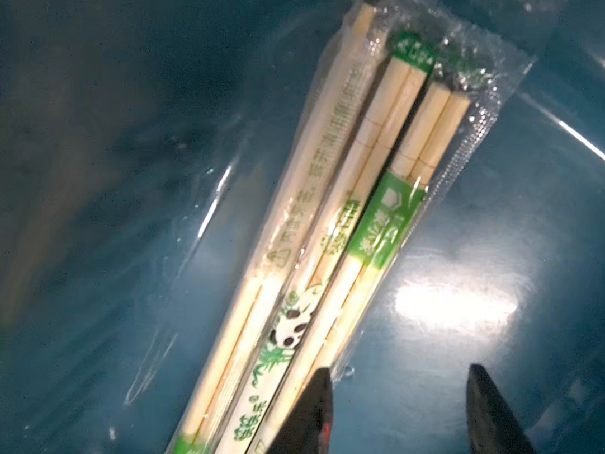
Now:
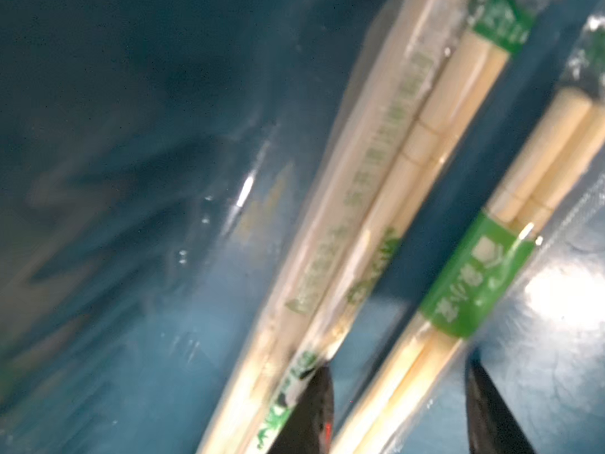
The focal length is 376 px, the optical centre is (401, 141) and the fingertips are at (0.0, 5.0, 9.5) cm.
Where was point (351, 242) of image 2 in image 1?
[319, 206]
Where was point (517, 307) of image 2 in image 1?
[432, 253]
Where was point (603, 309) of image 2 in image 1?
[496, 253]
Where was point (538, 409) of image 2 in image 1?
[461, 340]
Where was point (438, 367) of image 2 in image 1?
[368, 293]
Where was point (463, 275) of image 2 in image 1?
[377, 218]
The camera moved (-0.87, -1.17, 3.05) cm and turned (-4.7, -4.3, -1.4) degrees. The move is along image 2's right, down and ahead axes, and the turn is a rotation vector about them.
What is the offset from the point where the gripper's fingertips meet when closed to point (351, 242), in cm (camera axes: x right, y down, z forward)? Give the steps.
Same point in image 1: (319, 206)
Lens distortion: small
Corrected for the turn = (319, 206) rotated by (4.7, 4.3, 1.4) degrees = (348, 172)
Shift in y = 172 - 242 = -70 px
Pixels from centre = 172 - 141 = 31 px
Depth = (focal length * move down - pixels from centre * move ahead) / shift = (376 * (-1.17) - 31 * 3.05) / (-70) = (-439.92 - 94.55) / (-70) = -534.47 / (-70) = 7.6 cm
Right of the camera = (x - centre x) * depth / focal length = (351 - 401) * 7.6 / 376 = -1.0 cm
Down from the camera = (y - centre y) * depth / focal length = (242 - 141) * 7.6 / 376 = 2.0 cm
From the fingertips = (right, down, depth) - fingertips = (-1.0, 2.0, 7.6) - (0.0, 5.0, 9.5) = (-1.0, -3.0, -1.9) cm
Would the fingertips close on that exact spot? no
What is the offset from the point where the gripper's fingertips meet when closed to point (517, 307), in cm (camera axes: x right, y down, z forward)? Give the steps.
Same point in image 1: (432, 253)
Lens distortion: small
Corrected for the turn = (432, 253) rotated by (4.7, 4.3, 1.4) degrees = (457, 222)
Shift in y = 222 - 307 = -85 px
Pixels from centre = 222 - 141 = 81 px
Depth = (focal length * move down - pixels from centre * move ahead) / shift = (376 * (-1.17) - 81 * 3.05) / (-85) = (-439.92 - 247.05) / (-85) = -686.97 / (-85) = 8.1 cm
Right of the camera ~ 2.5 cm
Down from the camera ~ 3.3 cm
From the fingertips = (right, down, depth) - fingertips = (2.5, 3.3, 8.1) - (0.0, 5.0, 9.5) = (2.5, -1.7, -1.4) cm
Would the fingertips close on that exact spot? no
